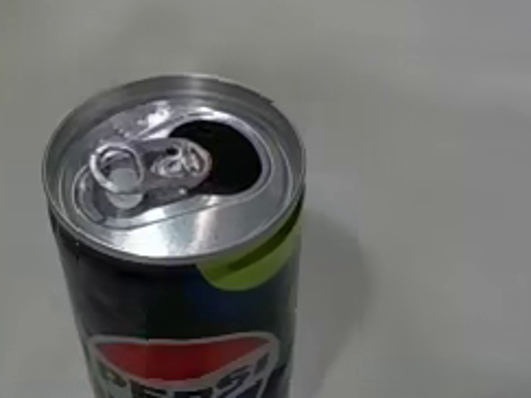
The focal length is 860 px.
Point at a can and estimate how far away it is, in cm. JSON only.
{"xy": [178, 239], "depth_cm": 16.0}
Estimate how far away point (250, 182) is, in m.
0.169
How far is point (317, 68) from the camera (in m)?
0.351
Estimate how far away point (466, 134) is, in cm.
32.2
